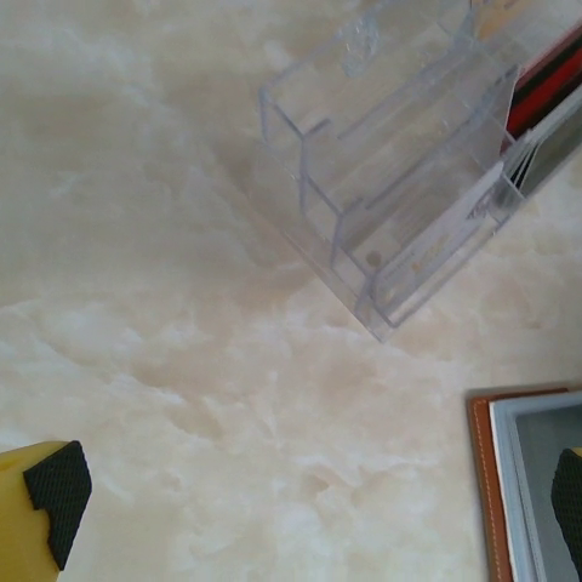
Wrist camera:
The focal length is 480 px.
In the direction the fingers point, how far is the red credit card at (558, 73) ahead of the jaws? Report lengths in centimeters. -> about 18.1 cm
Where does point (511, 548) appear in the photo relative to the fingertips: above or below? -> below
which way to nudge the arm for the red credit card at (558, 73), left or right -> right
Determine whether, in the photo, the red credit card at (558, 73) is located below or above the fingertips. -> above
